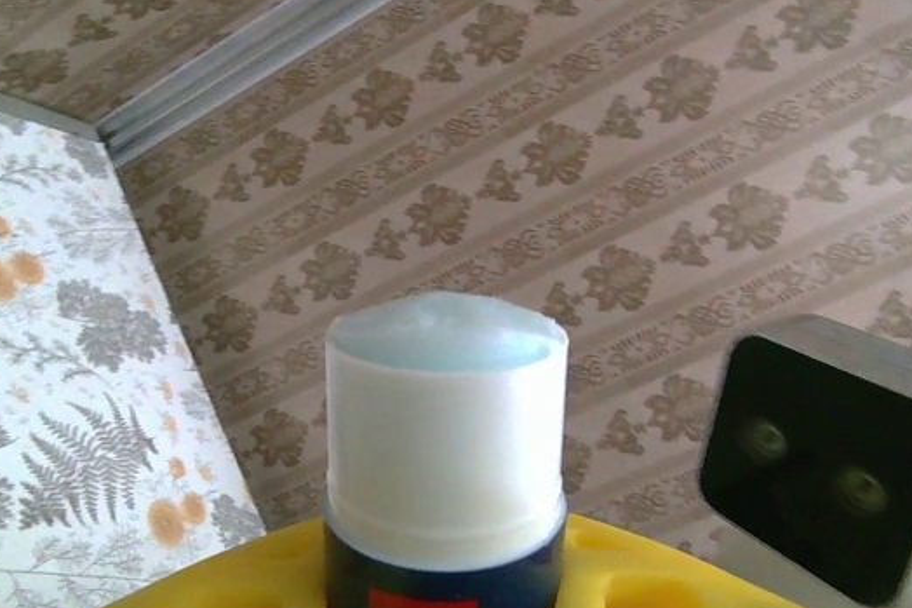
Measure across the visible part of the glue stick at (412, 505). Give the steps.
Real size ≈ 2.3 cm
Edge pixels: (326, 505), (564, 505)
Apparent size = 564 − 326 = 238 px
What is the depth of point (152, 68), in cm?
73.2
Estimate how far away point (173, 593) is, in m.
0.07
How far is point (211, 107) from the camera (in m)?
0.78
